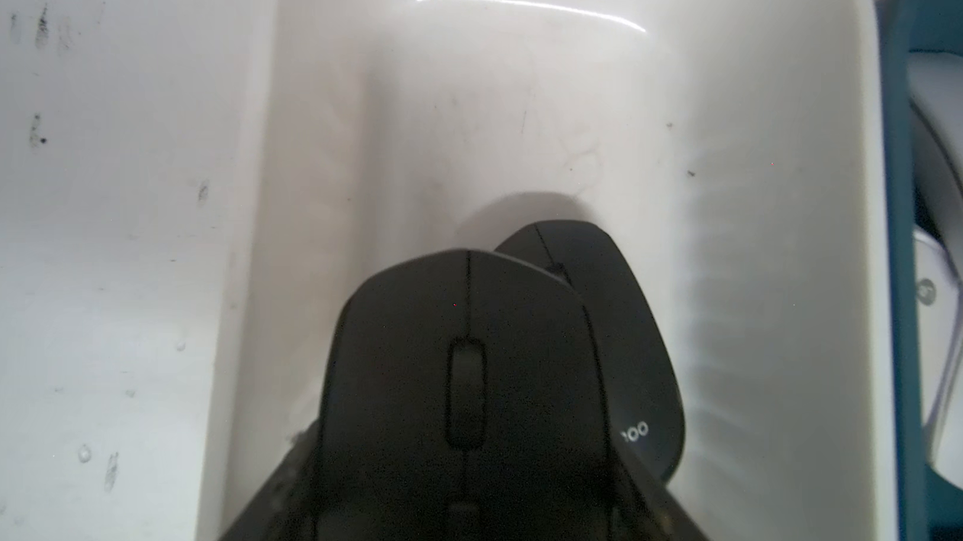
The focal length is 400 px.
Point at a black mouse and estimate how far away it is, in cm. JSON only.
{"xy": [464, 386], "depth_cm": 7.2}
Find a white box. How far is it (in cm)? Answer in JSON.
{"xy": [754, 171], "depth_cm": 13.8}
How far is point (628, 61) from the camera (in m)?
0.17
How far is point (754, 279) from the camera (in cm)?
13.4
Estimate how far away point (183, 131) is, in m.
0.15
